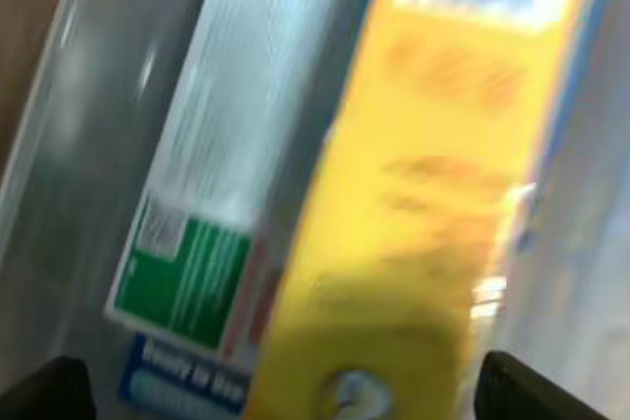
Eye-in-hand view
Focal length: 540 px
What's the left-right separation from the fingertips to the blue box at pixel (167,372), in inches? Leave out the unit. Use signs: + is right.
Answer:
-1.3
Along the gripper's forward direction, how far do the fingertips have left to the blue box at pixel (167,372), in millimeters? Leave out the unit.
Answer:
64
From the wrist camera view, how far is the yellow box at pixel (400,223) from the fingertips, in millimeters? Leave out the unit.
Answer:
42
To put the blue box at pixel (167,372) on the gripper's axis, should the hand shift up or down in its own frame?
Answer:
down
